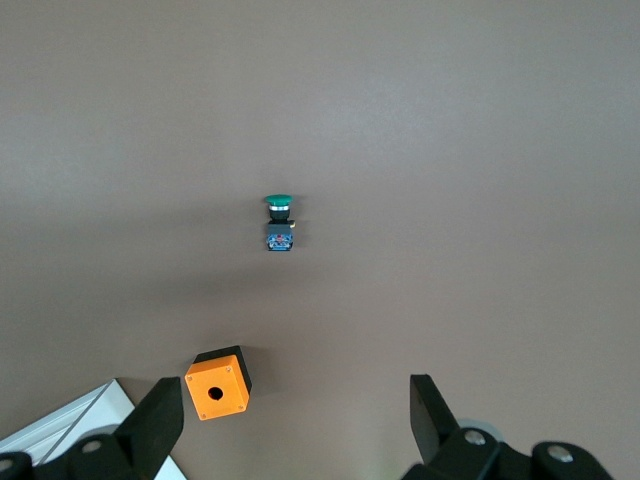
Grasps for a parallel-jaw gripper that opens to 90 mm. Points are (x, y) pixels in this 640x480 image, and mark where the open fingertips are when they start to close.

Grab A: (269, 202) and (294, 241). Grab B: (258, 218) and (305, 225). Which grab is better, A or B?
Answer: B

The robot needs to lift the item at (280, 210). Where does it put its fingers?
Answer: [[262, 221], [301, 221]]

